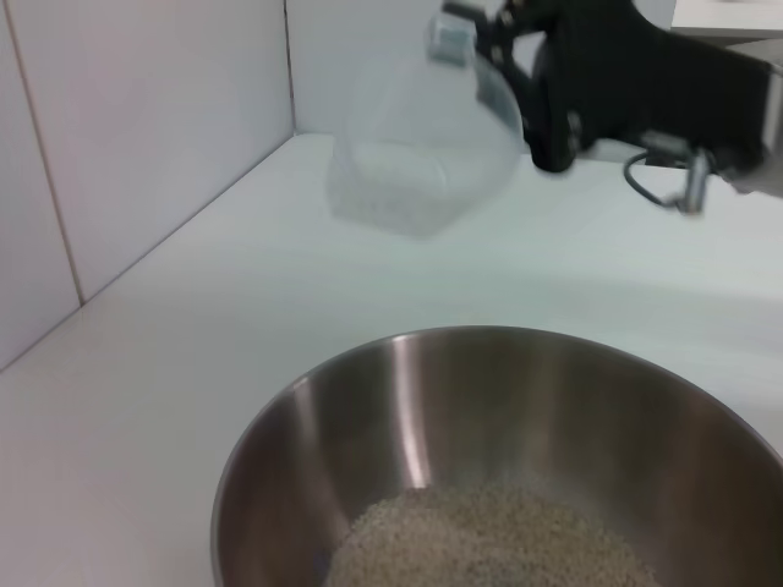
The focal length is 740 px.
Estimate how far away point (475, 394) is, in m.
0.385
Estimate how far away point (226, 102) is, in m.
0.714
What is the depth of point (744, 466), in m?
0.310
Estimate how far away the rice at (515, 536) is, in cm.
35.4
